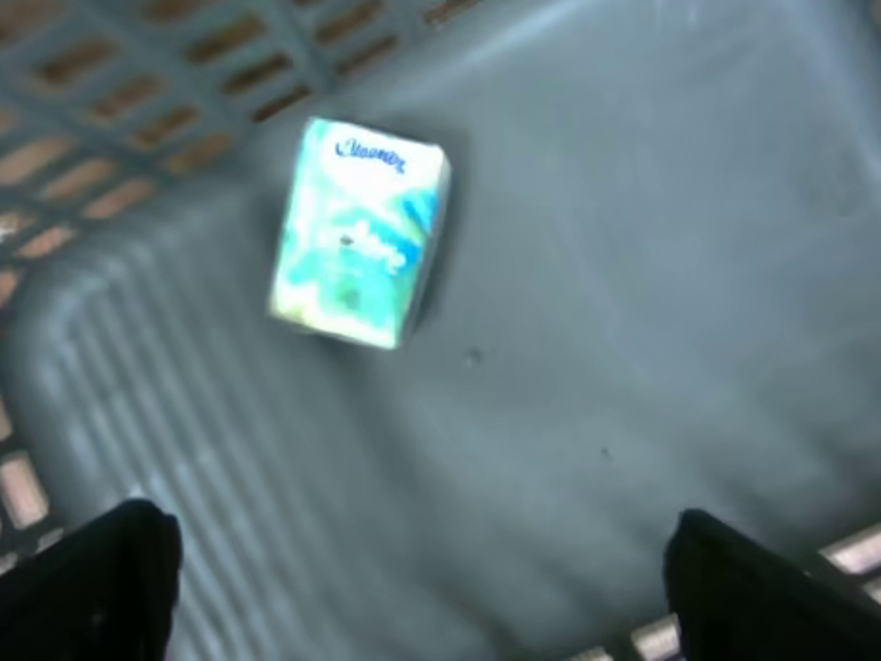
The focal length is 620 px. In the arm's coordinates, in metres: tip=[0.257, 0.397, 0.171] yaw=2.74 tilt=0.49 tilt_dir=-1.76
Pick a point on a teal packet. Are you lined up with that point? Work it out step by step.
Teal packet: at (370, 181)
Going straight down, the gripper lands at: (458, 412)
Offset right in the image ≈ -0.030 m
Offset up in the image ≈ 0.084 m
Image right, in the arm's axes = (cos(yaw), sin(yaw)) = (cos(2.74), sin(2.74)) = (-0.920, 0.391)
Image up, in the arm's axes = (-sin(yaw), cos(yaw)) = (-0.391, -0.920)
Move = offset right × image right + offset up × image up = -0.030 × (-0.920, 0.391) + 0.084 × (-0.391, -0.920) = (-0.005, -0.089) m
New position = tip + move = (0.257, 0.397) + (-0.005, -0.089) = (0.252, 0.308) m
Length of the move = √((-0.005)² + (-0.089)²) = 0.089 m
Lined up (within 0.02 m)? 0.089 ≥ 0.02, so no
